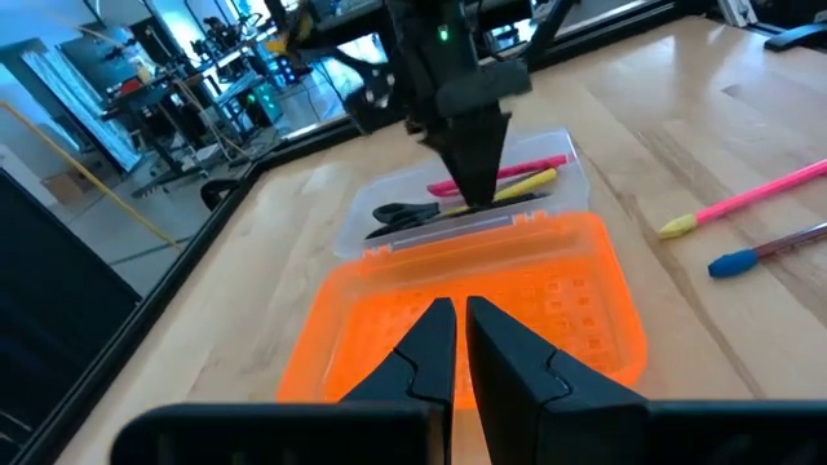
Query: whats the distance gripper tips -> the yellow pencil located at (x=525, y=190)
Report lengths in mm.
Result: about 308 mm
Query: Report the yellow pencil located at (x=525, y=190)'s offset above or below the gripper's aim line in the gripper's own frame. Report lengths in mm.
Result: 38 mm down
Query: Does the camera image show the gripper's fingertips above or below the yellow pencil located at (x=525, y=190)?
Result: below
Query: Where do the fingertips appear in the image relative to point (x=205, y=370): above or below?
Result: above
